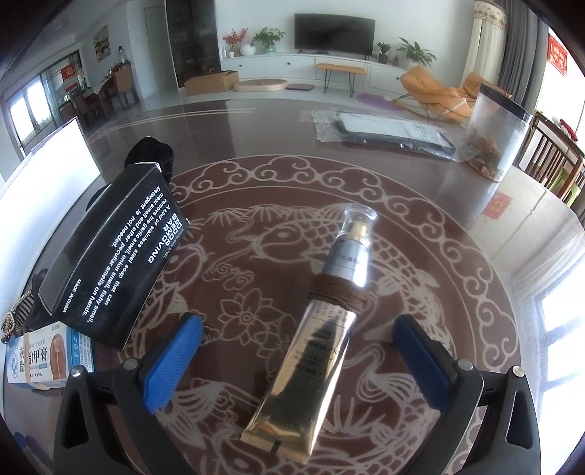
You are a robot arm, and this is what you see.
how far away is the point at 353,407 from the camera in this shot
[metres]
approx. 0.088 m
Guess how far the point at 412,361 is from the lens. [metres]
approx. 0.083 m
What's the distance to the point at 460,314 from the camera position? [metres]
approx. 0.113 m
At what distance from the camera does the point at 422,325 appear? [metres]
approx. 0.112 m
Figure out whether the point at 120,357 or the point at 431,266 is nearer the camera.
the point at 120,357
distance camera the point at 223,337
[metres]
approx. 0.110 m
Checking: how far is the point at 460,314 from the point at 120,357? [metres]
approx. 0.217 m
